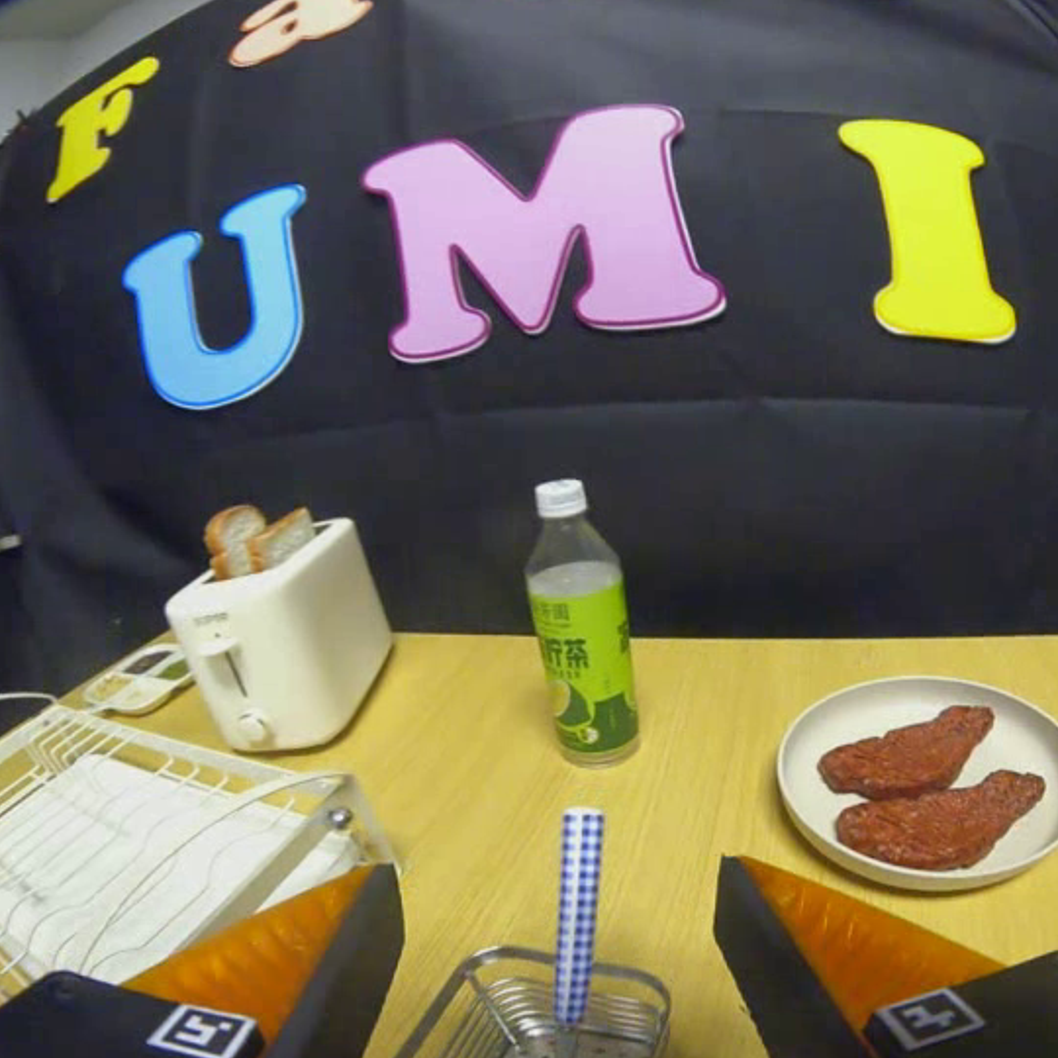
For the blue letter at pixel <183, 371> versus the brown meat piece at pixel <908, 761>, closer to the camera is the brown meat piece.
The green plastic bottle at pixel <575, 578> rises 20.0 centimeters from the table.
